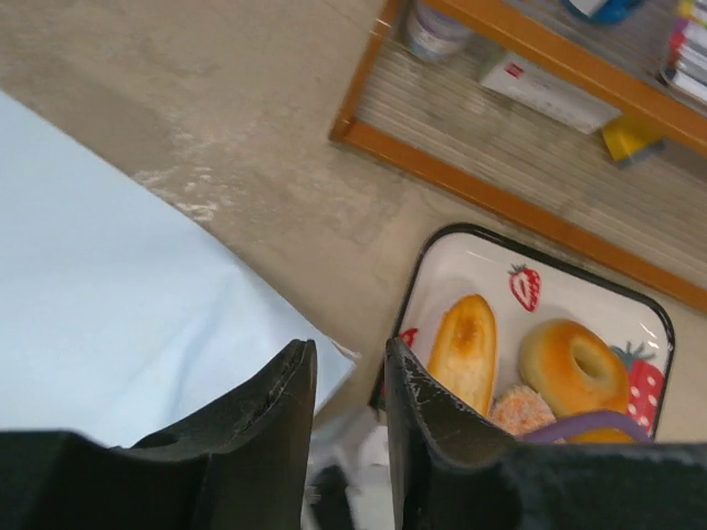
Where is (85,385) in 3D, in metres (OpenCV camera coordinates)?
(-0.194, 0.088, 0.350)

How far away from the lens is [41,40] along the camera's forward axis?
14.63 inches

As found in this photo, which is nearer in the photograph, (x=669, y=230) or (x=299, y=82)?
(x=299, y=82)

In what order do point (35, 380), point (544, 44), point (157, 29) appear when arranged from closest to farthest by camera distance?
point (544, 44) → point (35, 380) → point (157, 29)

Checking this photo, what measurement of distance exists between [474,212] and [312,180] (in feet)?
0.482

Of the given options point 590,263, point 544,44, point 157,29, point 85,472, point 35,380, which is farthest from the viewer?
point 590,263

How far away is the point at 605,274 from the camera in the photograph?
0.438 metres

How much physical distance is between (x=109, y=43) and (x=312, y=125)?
168 mm

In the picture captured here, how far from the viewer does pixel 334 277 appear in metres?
0.394

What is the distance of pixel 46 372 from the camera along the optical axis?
34.7 cm

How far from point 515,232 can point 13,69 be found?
424mm

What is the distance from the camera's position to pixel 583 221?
44.0 cm

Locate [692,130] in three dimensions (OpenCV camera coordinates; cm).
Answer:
(21.0, -8.3, 28.4)

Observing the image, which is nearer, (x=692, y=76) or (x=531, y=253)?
(x=692, y=76)

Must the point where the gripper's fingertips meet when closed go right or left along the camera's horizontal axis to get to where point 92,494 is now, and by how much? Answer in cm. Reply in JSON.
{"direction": "left", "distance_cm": 1.9}

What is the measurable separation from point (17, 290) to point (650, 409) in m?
0.532

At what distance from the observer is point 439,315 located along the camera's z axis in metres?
0.392

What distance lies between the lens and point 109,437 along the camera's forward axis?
345 millimetres

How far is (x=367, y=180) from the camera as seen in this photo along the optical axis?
0.409 meters

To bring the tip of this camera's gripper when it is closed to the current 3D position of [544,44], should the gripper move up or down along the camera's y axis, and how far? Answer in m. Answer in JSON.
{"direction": "up", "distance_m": 0.153}

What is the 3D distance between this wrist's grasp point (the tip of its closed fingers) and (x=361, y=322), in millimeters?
247

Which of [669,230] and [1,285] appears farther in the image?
[669,230]

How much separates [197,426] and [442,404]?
4.5 centimetres

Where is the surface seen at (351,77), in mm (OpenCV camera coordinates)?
(-1, -164, 417)

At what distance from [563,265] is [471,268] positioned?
0.089 meters

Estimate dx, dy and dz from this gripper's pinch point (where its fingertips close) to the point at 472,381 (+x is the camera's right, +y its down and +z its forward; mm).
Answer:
(91, 63, 208)

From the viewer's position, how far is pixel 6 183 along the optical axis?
0.355 m
